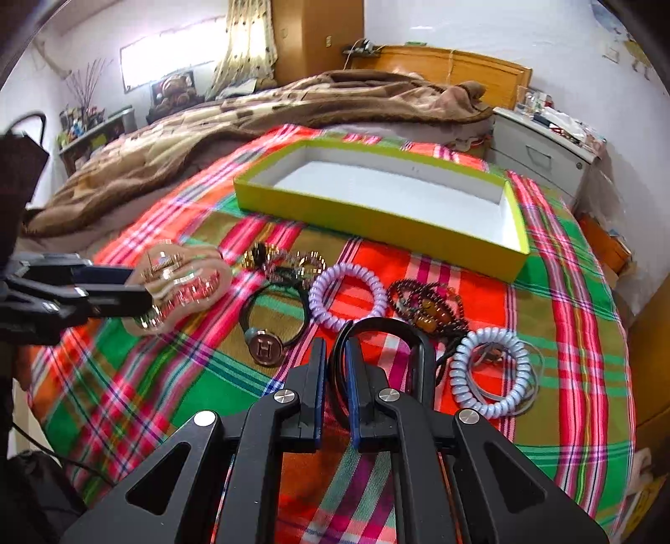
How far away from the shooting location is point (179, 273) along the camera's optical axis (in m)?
0.151

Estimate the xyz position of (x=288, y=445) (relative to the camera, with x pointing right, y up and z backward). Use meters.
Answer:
(-0.014, -0.050, -0.066)

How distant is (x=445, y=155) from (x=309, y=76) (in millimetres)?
1860

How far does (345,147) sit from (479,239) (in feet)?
0.734

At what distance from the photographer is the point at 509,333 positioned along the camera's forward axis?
0.126 metres

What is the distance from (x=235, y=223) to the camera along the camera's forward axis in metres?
0.234

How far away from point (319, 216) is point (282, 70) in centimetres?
248.6

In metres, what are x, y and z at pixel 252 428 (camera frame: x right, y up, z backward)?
(-0.023, -0.042, -0.063)

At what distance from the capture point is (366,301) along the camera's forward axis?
0.173 m

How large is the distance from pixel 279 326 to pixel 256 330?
0.016m

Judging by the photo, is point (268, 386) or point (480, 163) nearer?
point (268, 386)

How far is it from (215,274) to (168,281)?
0.115 feet

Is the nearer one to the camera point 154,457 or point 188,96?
point 154,457

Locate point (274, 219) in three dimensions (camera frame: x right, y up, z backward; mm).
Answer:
(-56, 59, -238)

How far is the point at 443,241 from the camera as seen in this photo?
184 millimetres

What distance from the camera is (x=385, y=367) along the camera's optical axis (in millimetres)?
141

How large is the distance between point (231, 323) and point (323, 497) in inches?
4.75

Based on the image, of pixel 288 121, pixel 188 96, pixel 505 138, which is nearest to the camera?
pixel 288 121

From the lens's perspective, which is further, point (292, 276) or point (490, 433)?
point (292, 276)

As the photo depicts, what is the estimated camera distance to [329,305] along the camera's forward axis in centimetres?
17.1

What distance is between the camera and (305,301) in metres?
0.170

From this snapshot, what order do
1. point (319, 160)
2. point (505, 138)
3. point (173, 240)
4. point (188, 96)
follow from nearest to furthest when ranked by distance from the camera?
1. point (173, 240)
2. point (319, 160)
3. point (505, 138)
4. point (188, 96)

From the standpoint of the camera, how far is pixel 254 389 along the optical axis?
5.15 inches
